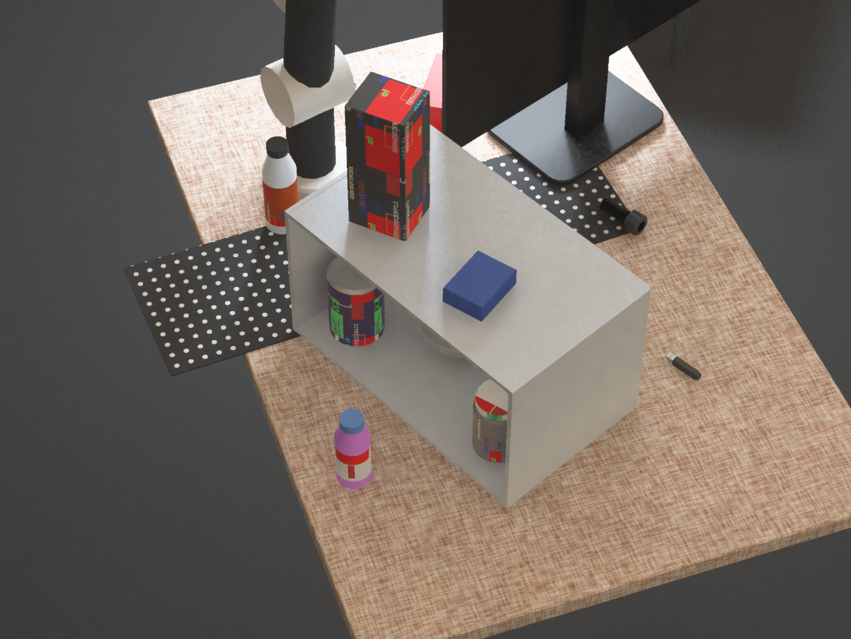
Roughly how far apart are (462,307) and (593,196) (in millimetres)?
511

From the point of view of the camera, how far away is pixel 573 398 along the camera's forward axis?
8.512ft

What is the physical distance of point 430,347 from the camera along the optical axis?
2803 millimetres

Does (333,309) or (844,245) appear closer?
(333,309)

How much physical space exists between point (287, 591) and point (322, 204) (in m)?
0.899

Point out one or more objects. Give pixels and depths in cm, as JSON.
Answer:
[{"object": "monitor", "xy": [547, 78], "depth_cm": 296.0}, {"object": "box", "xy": [388, 156], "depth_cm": 253.0}]

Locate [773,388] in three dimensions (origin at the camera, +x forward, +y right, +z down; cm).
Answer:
(276.8, 45.0, 9.0)

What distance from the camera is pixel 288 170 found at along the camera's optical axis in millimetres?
2867

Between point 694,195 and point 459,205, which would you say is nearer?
point 459,205

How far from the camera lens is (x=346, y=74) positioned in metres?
2.858

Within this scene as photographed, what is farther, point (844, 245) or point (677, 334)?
point (844, 245)

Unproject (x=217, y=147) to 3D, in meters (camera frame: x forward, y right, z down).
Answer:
(3.061, -0.298, -0.246)

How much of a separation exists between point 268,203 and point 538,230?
17.51 inches

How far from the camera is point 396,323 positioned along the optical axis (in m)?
2.831

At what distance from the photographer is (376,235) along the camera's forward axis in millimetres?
2636

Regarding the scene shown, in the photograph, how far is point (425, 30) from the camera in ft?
13.886

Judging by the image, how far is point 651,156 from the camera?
3050 millimetres

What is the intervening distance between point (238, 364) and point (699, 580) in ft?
2.866
